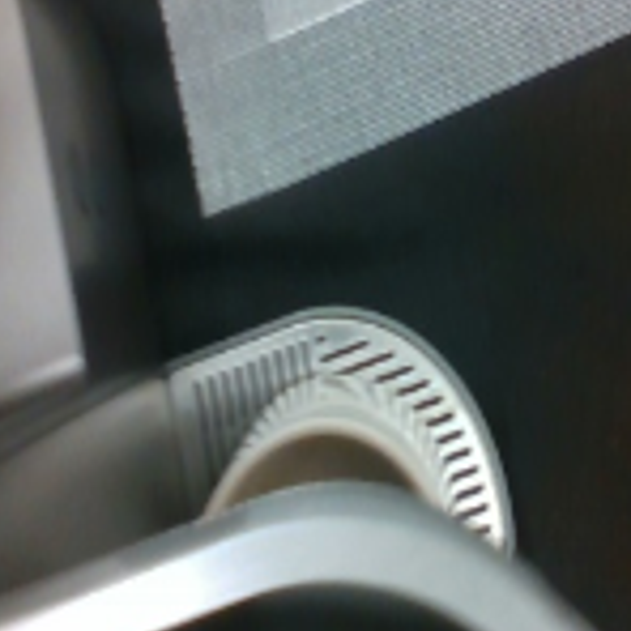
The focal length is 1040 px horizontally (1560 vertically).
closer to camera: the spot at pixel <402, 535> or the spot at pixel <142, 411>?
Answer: the spot at pixel <402, 535>
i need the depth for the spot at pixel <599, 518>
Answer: approximately 45.1 cm
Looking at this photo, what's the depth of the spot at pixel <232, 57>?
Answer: approximately 45.7 cm
